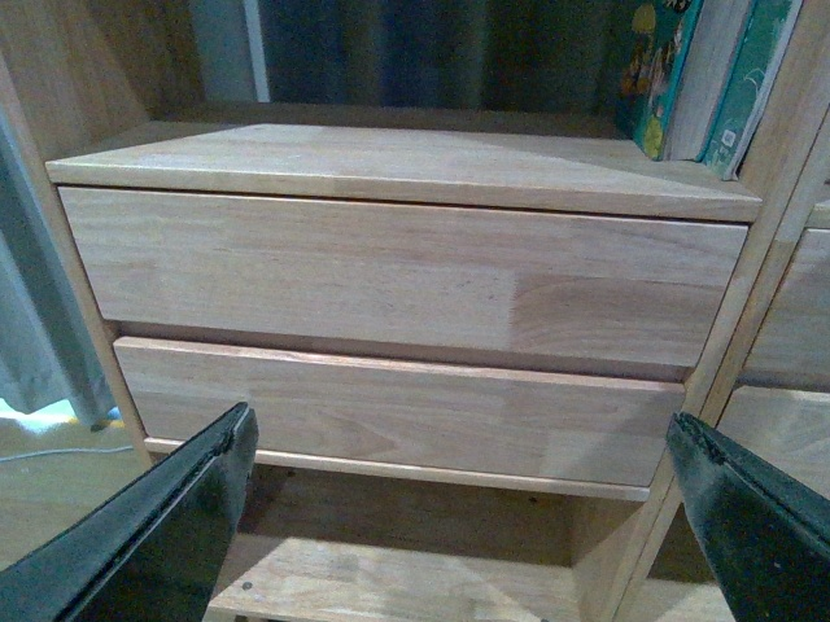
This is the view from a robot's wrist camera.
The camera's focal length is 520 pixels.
(1) need to line the fingers up with the drawer fronts near (x=391, y=277), which way, left or right?
Solution: left
(2) how far in front of the tool tip is the drawer fronts near (x=391, y=277), along the approach
Solution: about 30.4 centimetres
